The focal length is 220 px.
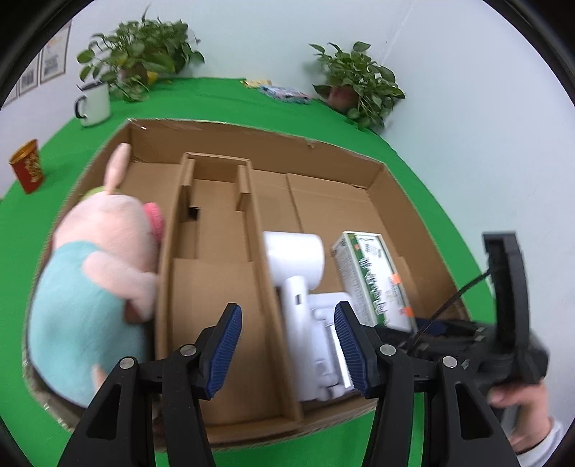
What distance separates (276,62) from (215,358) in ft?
3.71

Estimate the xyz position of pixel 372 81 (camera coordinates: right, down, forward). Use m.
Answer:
(0.342, -0.673, 0.653)

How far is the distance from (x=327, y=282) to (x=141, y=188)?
0.27 m

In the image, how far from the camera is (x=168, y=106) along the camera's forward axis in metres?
0.45

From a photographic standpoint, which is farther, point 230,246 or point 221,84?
point 221,84

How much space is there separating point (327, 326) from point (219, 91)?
0.80 metres

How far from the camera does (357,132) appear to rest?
71.3cm

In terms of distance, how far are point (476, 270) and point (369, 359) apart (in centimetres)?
60.6

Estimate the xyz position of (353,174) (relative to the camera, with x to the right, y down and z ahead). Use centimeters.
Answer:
(11.5, -13.0, 35.9)

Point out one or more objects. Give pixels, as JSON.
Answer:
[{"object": "white mug", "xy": [94, 104]}, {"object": "red cup", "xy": [28, 167]}]

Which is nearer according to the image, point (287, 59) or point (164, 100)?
point (164, 100)

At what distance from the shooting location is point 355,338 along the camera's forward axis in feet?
0.29

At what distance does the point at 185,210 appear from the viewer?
0.22m

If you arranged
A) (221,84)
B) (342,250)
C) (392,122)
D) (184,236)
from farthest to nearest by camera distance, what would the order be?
(392,122) → (221,84) → (342,250) → (184,236)

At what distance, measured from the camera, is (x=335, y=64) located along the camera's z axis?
2.202 ft

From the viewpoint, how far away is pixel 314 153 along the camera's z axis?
313 millimetres

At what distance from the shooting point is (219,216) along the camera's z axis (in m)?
0.24

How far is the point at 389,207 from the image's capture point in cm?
35.1
